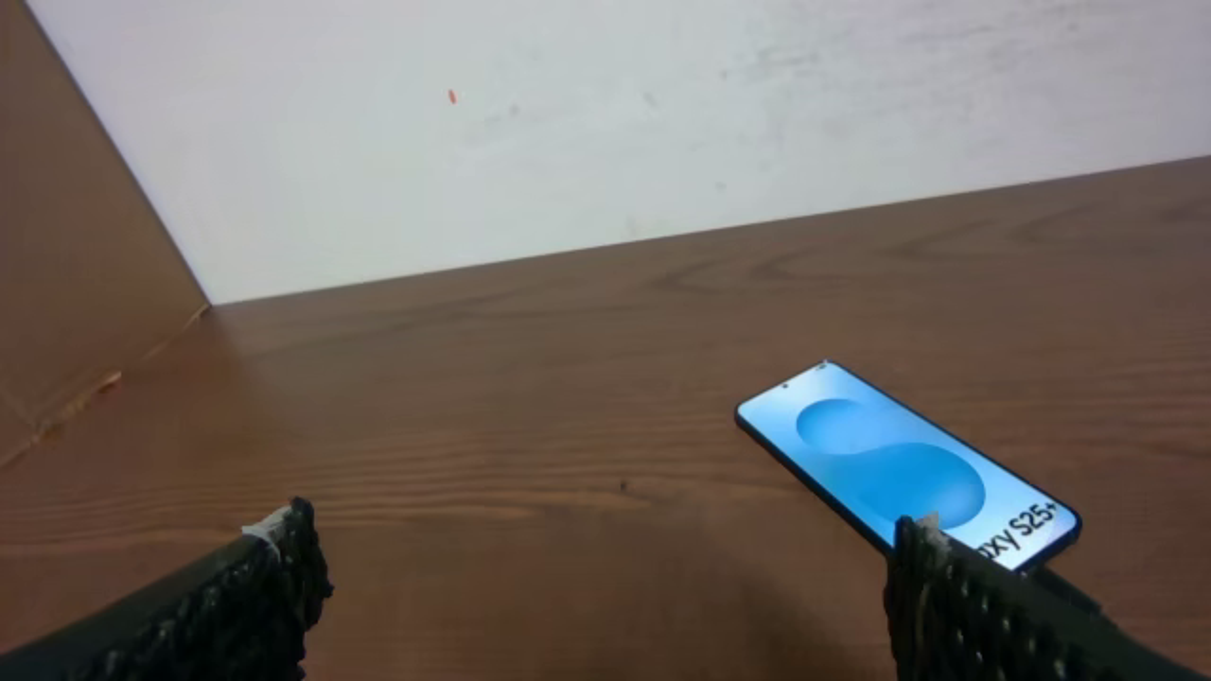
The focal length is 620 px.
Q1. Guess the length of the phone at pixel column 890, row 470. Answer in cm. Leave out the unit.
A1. 15.4

